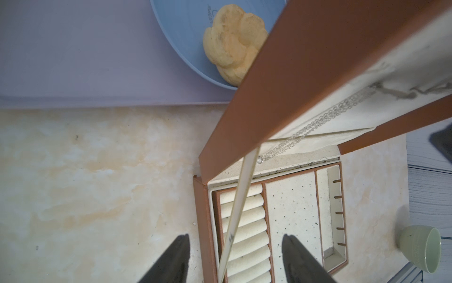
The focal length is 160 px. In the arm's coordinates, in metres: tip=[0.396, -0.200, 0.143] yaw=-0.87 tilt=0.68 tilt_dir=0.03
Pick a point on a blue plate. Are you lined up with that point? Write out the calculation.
Blue plate: at (184, 17)
Going straight down, the gripper lands at: (188, 194)
Error right in the picture ≈ -0.009 m
Error up in the picture ≈ 0.212 m
Picture right, in the arm's axes = (cos(yaw), sin(yaw)) = (cos(-0.87), sin(-0.87)) = (0.645, -0.764)
Picture up, in the arm's axes = (-sin(yaw), cos(yaw)) = (0.764, 0.645)
Move = error right × picture right + error up × picture up = -0.009 × (0.645, -0.764) + 0.212 × (0.764, 0.645) = (0.156, 0.144) m
New position = tip + move = (0.396, -0.200) + (0.156, 0.144) = (0.552, -0.056) m
Length of the move = √(0.156² + 0.144²) = 0.212 m
Lined up (within 0.02 m)? 0.212 ≥ 0.02, so no
